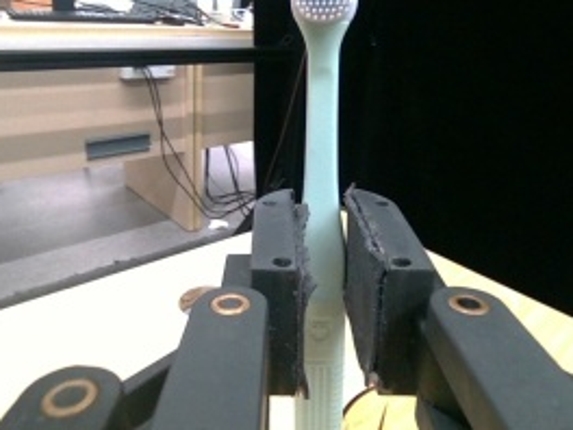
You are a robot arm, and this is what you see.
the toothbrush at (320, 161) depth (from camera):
0.096 metres
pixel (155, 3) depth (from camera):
1.823 metres
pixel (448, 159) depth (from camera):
1.183 metres
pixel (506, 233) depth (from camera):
1.090 metres
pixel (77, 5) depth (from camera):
1.677 metres
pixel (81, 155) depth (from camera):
1.458 metres
